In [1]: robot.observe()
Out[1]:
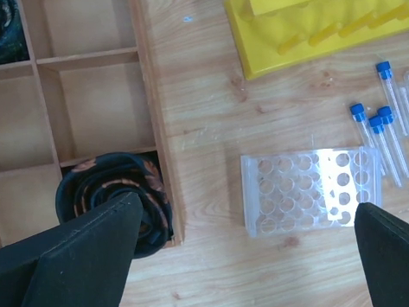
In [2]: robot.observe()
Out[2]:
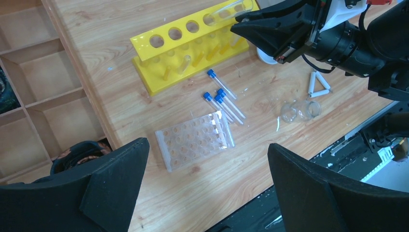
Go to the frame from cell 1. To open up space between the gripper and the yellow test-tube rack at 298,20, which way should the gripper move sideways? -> Left
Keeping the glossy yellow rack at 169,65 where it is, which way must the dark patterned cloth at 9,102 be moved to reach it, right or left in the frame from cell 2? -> Right
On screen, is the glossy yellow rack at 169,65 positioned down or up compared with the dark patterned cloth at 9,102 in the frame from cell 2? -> Up
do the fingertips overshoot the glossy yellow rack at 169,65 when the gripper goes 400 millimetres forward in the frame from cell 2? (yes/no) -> Yes
